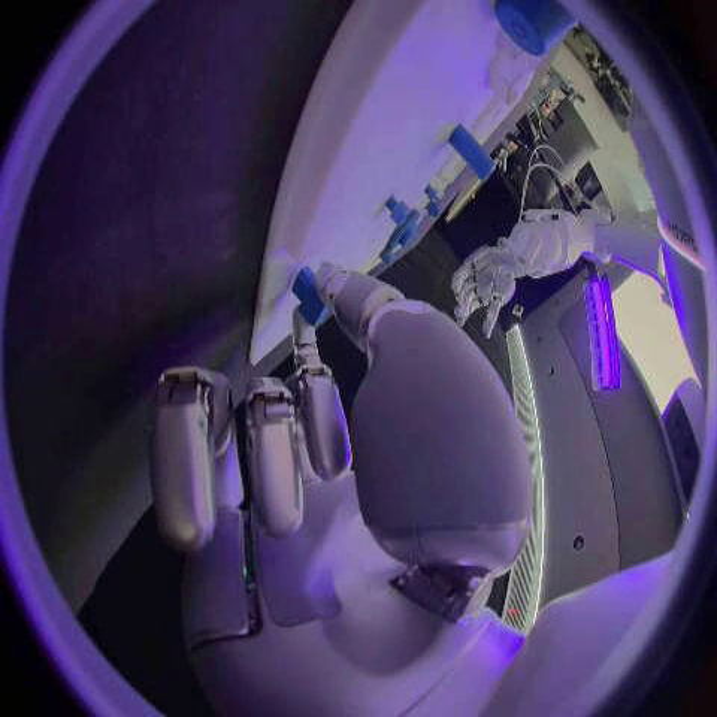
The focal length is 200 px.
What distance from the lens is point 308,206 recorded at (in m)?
0.08

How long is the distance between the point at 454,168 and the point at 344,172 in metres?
0.25

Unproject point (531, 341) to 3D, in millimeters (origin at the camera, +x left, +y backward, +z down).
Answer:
(-2220, -1923, -166)

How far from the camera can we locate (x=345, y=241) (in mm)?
143

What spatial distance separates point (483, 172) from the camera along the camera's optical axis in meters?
0.10

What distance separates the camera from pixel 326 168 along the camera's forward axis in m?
0.06

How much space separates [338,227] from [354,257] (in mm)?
83

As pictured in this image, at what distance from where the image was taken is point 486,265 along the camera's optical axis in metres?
0.32

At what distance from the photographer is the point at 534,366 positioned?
1.71m

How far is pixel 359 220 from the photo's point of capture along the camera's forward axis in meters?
0.13

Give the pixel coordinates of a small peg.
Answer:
(309,293)

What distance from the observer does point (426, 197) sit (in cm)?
25.0

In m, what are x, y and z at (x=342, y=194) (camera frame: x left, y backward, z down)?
(0.005, -0.087, -0.064)
